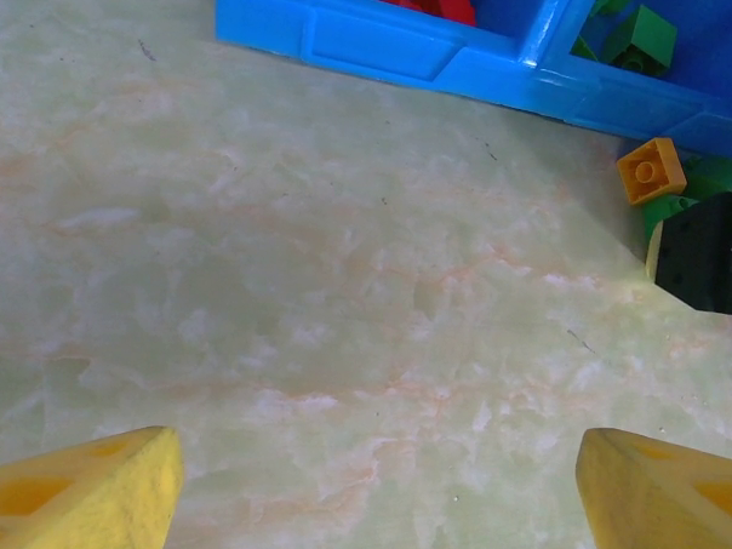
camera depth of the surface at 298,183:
9.4 inches
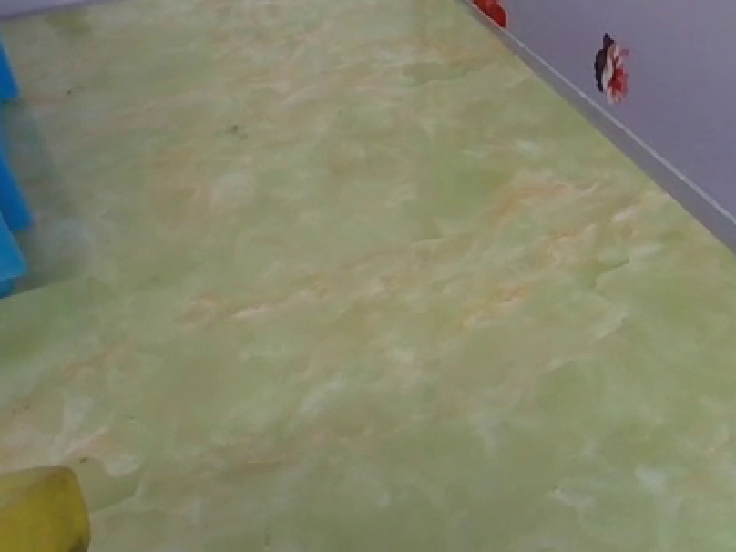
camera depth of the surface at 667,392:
10.2 inches
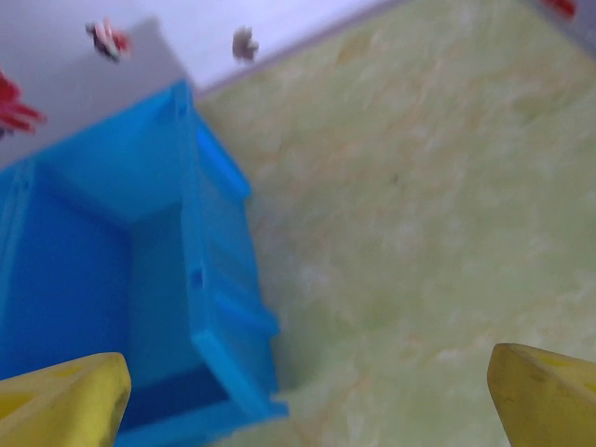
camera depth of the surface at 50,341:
9.7 inches
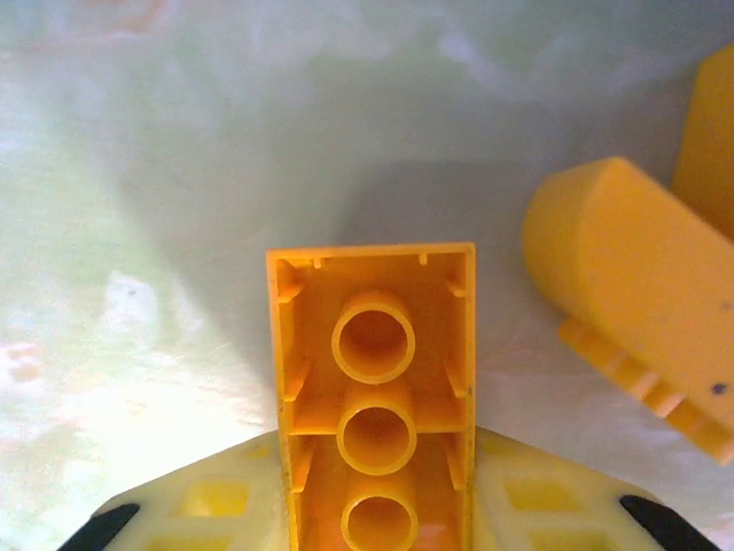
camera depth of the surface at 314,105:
3.5 inches
